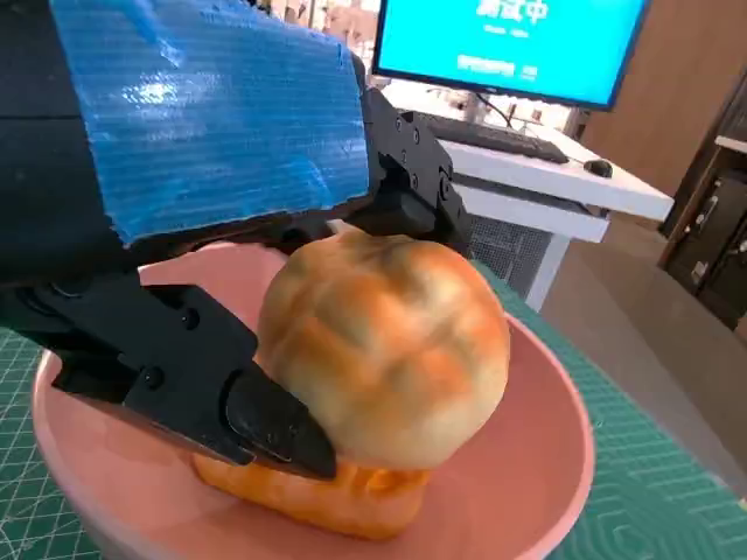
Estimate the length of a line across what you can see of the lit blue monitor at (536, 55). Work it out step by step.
Physical span ≈ 58.3 cm
Edges: (375, 55), (630, 55)
Span in the image = 630 - 375 = 255 px
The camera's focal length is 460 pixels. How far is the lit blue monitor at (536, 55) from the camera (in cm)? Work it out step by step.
Depth = focal length * physical span / span in the image = 460 * 58.3 / 255 = 105.2 cm
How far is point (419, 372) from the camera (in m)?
0.126
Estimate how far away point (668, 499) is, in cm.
26.3
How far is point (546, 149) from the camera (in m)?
1.094
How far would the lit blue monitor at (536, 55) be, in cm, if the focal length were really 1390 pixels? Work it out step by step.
Depth = focal length * physical span / span in the image = 1390 * 58.3 / 255 = 317.8 cm
